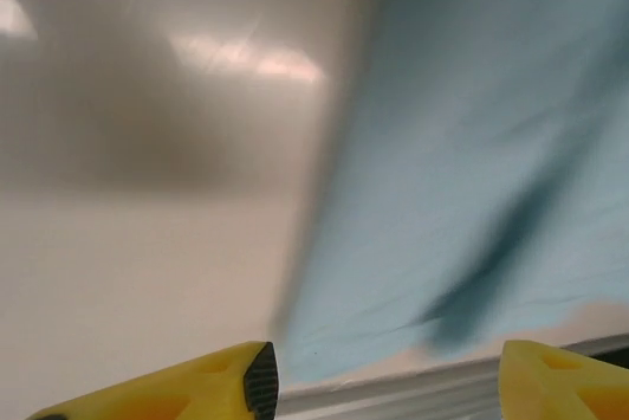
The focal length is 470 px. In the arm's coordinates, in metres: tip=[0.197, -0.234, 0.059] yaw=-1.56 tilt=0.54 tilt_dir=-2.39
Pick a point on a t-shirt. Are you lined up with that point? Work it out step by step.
T-shirt: at (532, 144)
Where the gripper would land: (322, 209)
Offset right in the picture ≈ 0.063 m
Offset up in the picture ≈ 0.002 m
Picture right, in the arm's axes = (cos(yaw), sin(yaw)) = (cos(-1.56), sin(-1.56)) = (0.011, -1.000)
Picture up, in the arm's axes = (-sin(yaw), cos(yaw)) = (1.000, 0.011)
Move = offset right × picture right + offset up × picture up = 0.063 × (0.011, -1.000) + 0.002 × (1.000, 0.011) = (0.003, -0.063) m
Goal = tip + move = (0.197, -0.234) + (0.003, -0.063) = (0.200, -0.297) m
Length of the move = √(0.003² + (-0.063)²) = 0.063 m
Lined up (within 0.02 m)? 0.063 ≥ 0.02, so no
